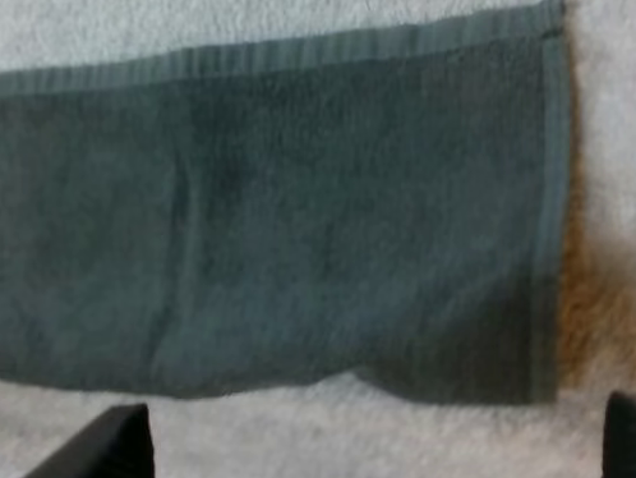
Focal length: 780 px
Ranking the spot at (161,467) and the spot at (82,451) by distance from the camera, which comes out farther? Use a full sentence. Seen from the camera, of the spot at (161,467) and the spot at (82,451) the further one is the spot at (161,467).
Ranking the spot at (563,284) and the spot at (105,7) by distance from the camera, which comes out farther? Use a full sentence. Seen from the camera, of the spot at (563,284) and the spot at (105,7) the further one is the spot at (105,7).
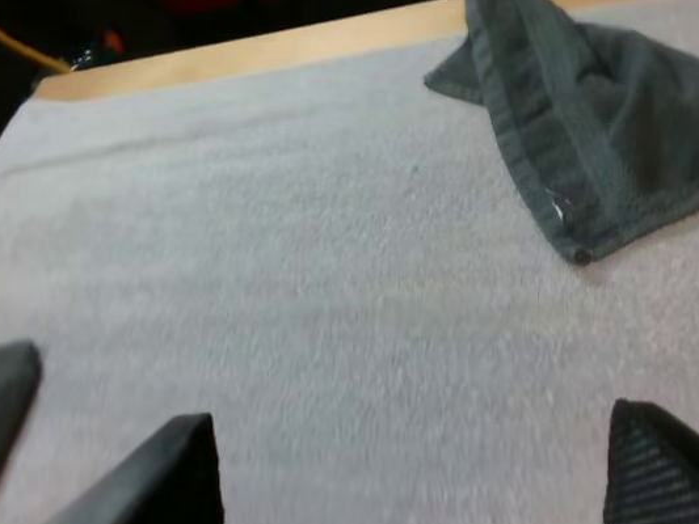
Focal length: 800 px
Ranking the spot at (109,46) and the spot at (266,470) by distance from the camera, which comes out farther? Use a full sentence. Seen from the camera, of the spot at (109,46) and the spot at (266,470) the further one is the spot at (109,46).
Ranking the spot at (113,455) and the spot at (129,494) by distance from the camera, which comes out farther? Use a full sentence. Seen from the camera, of the spot at (113,455) and the spot at (129,494) the further one is the spot at (113,455).
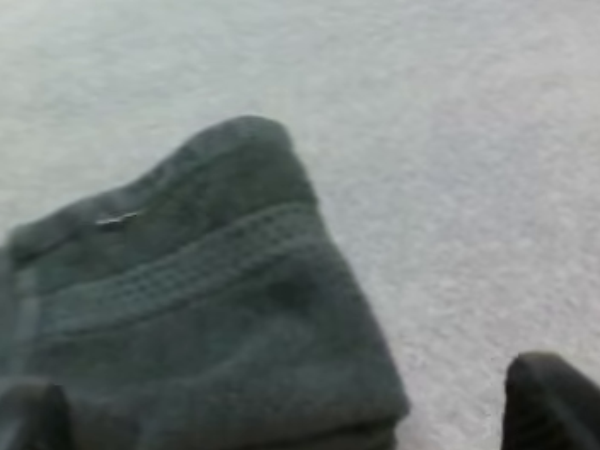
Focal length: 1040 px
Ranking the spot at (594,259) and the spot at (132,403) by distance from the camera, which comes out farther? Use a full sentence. Seen from the camera, of the spot at (594,259) and the spot at (132,403) the further one is the spot at (594,259).
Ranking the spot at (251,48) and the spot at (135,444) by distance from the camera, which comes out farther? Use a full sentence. Seen from the camera, of the spot at (251,48) and the spot at (135,444) the further one is the spot at (251,48).
